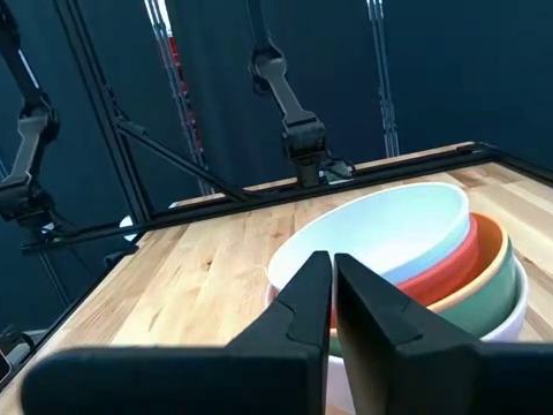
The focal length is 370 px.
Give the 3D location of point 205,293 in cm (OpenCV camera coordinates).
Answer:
(-9.3, 11.3, 49.8)

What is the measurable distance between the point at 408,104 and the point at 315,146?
104.6cm

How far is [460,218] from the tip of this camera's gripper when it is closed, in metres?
0.141

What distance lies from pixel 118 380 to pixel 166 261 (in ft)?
2.045

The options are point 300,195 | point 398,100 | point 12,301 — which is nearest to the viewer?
point 300,195

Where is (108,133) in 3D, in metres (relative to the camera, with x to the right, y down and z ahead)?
(-0.332, -0.147, 0.760)

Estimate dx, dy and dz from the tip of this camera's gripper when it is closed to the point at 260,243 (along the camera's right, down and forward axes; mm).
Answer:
(-41, 40, 499)

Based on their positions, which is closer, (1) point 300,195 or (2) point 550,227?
(2) point 550,227

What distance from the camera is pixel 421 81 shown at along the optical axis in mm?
1559

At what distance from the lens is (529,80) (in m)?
1.491

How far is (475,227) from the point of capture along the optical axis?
0.753 feet

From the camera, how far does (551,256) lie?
0.385 metres

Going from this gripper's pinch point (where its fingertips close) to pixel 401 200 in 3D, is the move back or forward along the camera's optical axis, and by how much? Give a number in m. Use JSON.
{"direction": "forward", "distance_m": 0.189}

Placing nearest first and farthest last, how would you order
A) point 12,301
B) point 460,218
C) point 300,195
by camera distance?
point 460,218 < point 300,195 < point 12,301

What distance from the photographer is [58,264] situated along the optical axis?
2.006 m

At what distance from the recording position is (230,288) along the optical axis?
49.5 cm

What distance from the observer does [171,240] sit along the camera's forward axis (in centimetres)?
72.3

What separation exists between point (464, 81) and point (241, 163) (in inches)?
41.54

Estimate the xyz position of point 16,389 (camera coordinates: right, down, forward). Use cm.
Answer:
(-27.2, 19.0, 40.3)

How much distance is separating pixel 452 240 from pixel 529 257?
0.850 feet

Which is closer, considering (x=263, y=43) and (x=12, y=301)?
(x=263, y=43)

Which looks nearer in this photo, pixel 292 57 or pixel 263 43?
pixel 263 43

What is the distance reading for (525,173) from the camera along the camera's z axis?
0.609 meters

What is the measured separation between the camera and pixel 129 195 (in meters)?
0.798

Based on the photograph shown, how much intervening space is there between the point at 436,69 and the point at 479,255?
154.5 centimetres

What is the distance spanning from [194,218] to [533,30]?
154.9 centimetres

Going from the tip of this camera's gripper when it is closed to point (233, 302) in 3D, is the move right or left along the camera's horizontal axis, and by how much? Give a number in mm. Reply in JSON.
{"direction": "left", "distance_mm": 69}
